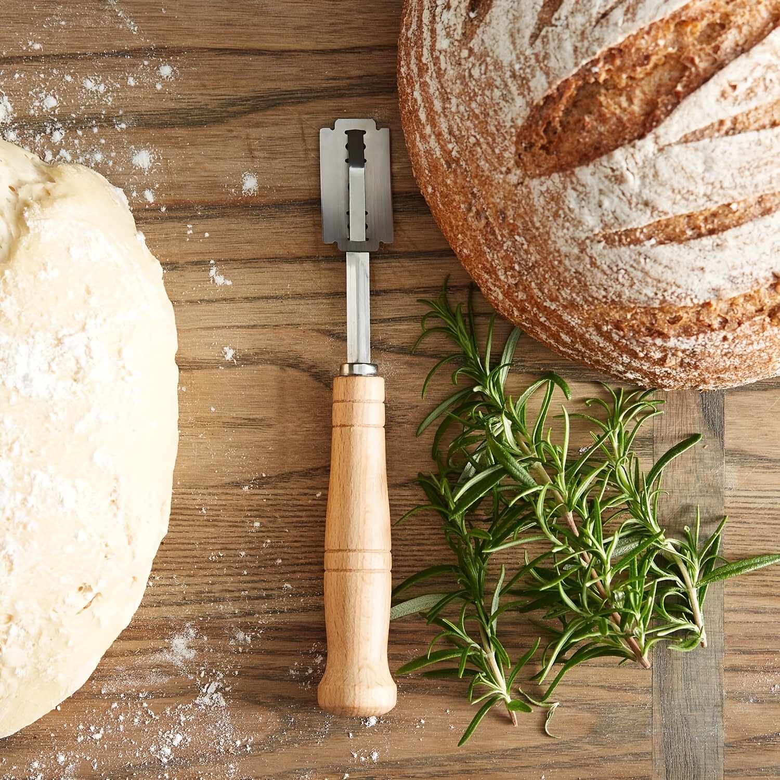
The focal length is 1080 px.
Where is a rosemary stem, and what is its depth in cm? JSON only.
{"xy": [586, 560], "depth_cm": 34.4}
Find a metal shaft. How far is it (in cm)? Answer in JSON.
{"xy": [358, 309], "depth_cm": 35.2}
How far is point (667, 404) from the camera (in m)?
0.367
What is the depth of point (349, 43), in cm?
36.4
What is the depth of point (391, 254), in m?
0.365
